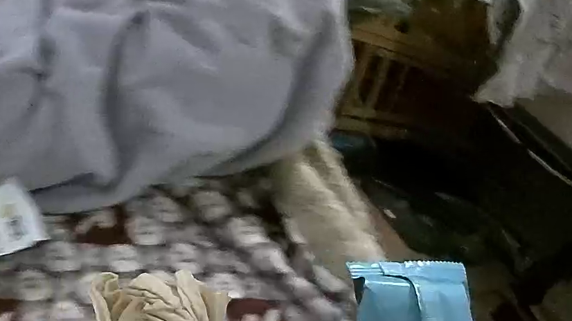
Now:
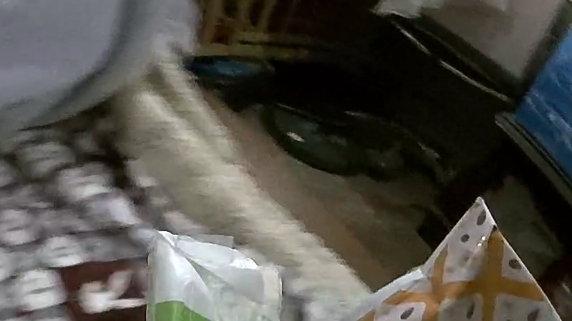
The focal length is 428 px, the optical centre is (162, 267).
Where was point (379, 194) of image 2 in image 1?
hidden
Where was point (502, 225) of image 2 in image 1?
[567, 313]
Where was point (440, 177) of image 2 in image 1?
[517, 265]
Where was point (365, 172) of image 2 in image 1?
[449, 254]
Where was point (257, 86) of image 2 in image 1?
[360, 160]
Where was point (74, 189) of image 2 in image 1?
[240, 236]
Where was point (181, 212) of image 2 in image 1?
[326, 268]
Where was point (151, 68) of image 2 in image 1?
[309, 144]
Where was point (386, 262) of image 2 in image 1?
out of view
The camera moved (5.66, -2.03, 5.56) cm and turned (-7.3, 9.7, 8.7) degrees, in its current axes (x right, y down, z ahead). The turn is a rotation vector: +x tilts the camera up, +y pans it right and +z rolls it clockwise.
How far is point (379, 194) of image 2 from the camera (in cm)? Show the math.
Same point in image 1: hidden, so can't triangulate
Depth ~ 114.5 cm
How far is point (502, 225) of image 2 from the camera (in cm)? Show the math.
Same point in image 1: (567, 313)
Lens distortion: too large to triangulate
Depth ~ 83.3 cm
